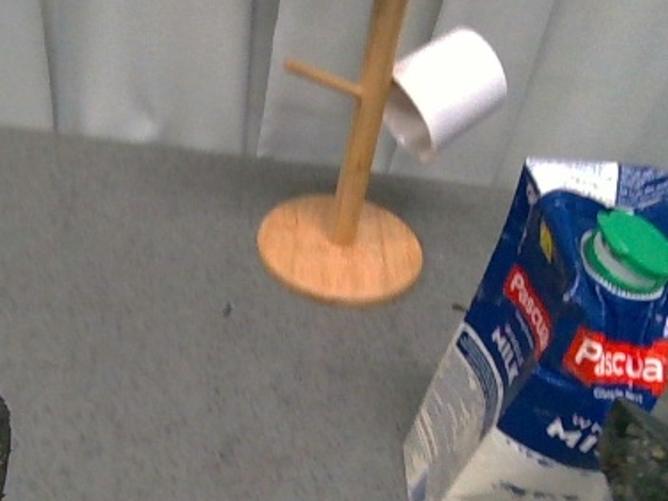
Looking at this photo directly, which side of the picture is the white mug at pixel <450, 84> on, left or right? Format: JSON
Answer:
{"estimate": "right"}
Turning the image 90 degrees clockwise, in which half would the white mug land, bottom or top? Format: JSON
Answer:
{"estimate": "bottom"}
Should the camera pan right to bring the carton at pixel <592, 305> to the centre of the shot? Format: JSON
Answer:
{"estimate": "yes"}
